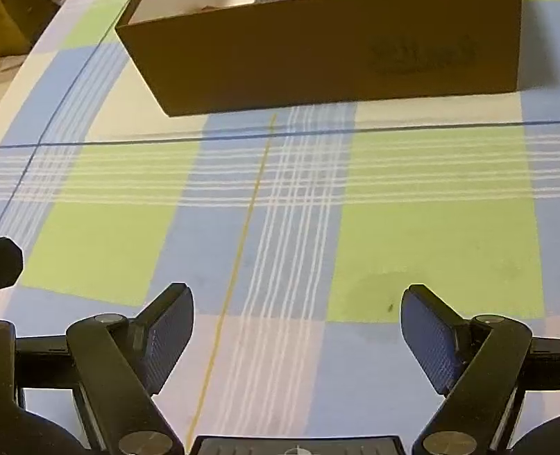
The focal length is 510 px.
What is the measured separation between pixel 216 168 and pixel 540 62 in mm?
316

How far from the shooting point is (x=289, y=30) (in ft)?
1.292

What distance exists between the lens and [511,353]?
0.082m

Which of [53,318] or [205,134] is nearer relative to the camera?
[53,318]

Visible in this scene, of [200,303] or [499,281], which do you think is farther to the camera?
[200,303]

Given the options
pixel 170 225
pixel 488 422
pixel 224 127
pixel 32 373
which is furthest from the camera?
pixel 224 127

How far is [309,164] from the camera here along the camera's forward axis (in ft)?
1.432

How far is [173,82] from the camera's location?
18.58 inches

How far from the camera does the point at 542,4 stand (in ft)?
1.504

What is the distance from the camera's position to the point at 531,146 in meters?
0.381

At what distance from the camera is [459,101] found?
42.5 cm

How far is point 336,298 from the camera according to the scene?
0.363m

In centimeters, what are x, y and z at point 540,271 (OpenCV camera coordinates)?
(17.9, 3.4, 32.7)

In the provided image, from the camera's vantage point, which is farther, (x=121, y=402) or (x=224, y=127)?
(x=224, y=127)

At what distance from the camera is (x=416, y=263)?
0.361 m

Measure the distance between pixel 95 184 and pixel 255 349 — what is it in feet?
0.822

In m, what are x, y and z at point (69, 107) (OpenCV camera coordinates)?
(-0.255, -0.139, 0.578)

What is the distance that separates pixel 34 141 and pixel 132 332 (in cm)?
54.5

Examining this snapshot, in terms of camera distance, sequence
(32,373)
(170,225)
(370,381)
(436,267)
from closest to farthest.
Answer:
(32,373), (370,381), (436,267), (170,225)

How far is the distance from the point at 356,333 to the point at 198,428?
0.126 meters

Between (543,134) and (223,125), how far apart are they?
292 mm

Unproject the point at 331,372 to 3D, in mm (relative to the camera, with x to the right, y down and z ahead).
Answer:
(33, 96, 333)

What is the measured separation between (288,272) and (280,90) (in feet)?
0.570
